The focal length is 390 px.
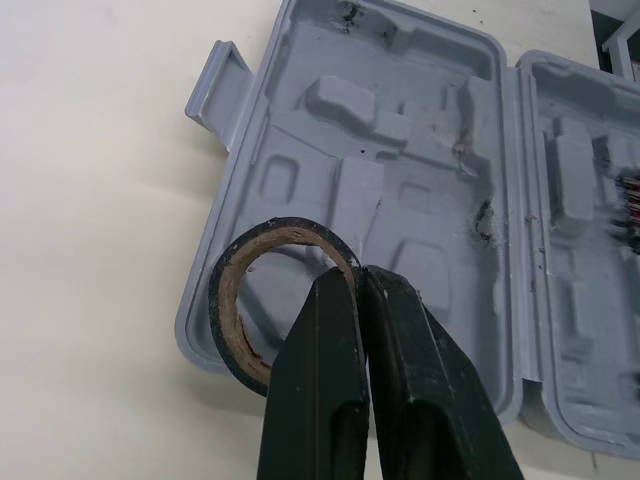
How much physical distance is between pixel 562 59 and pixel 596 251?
110 millimetres

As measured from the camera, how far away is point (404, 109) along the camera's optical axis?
0.192 m

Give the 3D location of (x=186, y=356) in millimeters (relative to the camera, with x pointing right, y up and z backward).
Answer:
(-39, -34, -112)

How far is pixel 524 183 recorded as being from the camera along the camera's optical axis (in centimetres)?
17.5

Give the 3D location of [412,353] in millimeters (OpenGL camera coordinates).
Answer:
(15, -19, -63)

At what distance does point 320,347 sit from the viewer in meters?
0.064

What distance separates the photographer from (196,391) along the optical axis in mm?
128

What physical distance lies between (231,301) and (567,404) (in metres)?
0.124

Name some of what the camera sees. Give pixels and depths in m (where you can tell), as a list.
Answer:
- table (90, 200)
- tool case (400, 191): 0.173 m
- tape roll (227, 324): 0.100 m

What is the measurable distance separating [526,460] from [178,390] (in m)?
0.130

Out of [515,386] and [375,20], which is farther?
[375,20]

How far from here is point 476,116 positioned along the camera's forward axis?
192 millimetres

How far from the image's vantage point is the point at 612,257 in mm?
183

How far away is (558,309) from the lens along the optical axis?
0.534 ft

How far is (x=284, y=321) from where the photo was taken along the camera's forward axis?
135mm

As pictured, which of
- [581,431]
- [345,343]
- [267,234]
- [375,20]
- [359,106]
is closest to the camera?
[345,343]

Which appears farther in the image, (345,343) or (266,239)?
(266,239)

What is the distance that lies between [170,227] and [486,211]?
13.3 cm
